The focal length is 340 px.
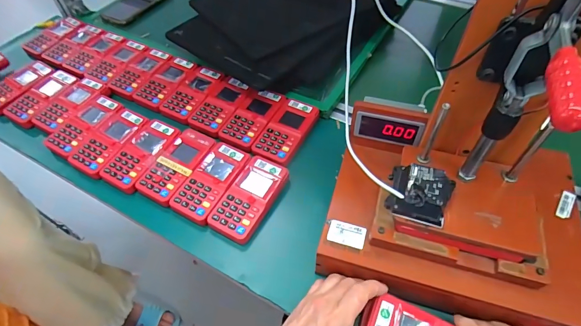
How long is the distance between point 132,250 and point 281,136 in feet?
3.369

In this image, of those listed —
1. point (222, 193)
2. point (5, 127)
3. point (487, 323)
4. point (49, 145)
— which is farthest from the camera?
point (5, 127)

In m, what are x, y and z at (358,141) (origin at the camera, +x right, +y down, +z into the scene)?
(0.093, -0.029, 0.472)

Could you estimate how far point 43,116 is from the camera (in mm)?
571

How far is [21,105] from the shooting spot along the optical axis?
0.582 metres

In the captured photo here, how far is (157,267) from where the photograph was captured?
49.94 inches

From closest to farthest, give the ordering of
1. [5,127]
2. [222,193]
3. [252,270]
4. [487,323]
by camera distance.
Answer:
[487,323] → [252,270] → [222,193] → [5,127]

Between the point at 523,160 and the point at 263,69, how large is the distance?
0.381 meters

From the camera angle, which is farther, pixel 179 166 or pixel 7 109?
pixel 7 109

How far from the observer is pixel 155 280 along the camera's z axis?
4.159ft

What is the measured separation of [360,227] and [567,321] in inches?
8.26

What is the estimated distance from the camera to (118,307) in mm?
828

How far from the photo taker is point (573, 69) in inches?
8.13

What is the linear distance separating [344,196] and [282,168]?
116 millimetres

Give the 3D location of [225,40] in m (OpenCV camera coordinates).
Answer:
(-0.114, -0.215, 0.605)

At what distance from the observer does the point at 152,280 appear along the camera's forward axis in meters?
1.269

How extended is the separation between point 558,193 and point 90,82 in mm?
720

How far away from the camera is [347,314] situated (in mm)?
324

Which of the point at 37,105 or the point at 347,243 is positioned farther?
the point at 37,105

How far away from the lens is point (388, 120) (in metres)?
0.410

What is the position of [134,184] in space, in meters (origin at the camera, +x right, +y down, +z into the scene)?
(-0.221, 0.030, 0.488)

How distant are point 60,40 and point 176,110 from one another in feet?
1.123
